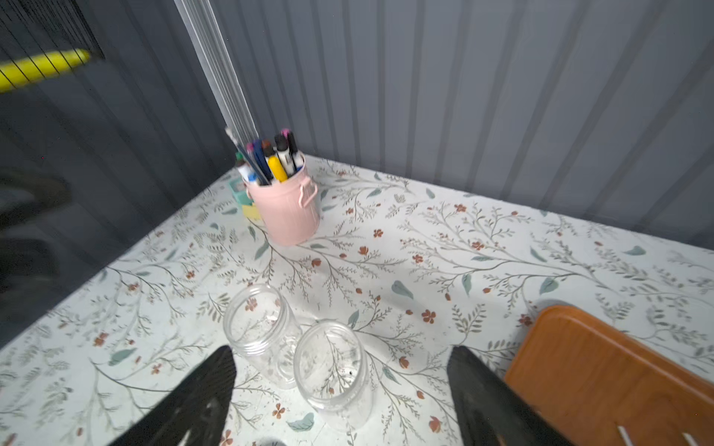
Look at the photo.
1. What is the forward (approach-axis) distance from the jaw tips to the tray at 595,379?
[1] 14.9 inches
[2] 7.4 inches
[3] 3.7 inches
[3] 3.7 inches
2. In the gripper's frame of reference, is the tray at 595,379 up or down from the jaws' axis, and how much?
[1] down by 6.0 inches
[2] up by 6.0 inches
[1] down by 6.0 inches
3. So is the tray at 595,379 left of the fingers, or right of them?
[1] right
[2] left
[1] right
